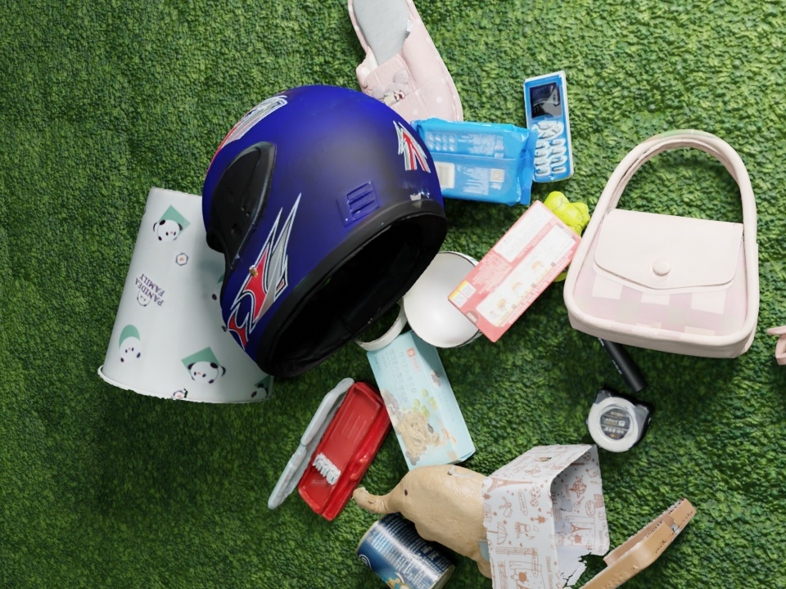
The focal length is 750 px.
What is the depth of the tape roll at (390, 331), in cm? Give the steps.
Endpoints: (359, 347), (404, 306)
Physical span ≈ 7.9 cm
Span in the image = √((404 - 359)² + (347 - 306)²) = 61 px
Depth = focal length × physical span / span in the image = 750 × 7.9 / 61 = 97.1 cm
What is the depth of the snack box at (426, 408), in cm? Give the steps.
Endpoints: (403, 333), (452, 464)
Physical span ≈ 17.9 cm
Span in the image = √((452 - 403)² + (464 - 333)²) = 140 px
Depth = focal length × physical span / span in the image = 750 × 17.9 / 140 = 95.9 cm
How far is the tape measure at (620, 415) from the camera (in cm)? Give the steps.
Endpoints: (589, 412), (645, 433)
Physical span ≈ 6.8 cm
Span in the image = √((645 - 589)² + (433 - 412)²) = 60 px
Depth = focal length × physical span / span in the image = 750 × 6.8 / 60 = 85.0 cm
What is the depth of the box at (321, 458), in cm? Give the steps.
Endpoints: (347, 378), (276, 507)
Physical span ≈ 19.6 cm
Span in the image = √((347 - 276)² + (507 - 378)²) = 147 px
Depth = focal length × physical span / span in the image = 750 × 19.6 / 147 = 100.0 cm
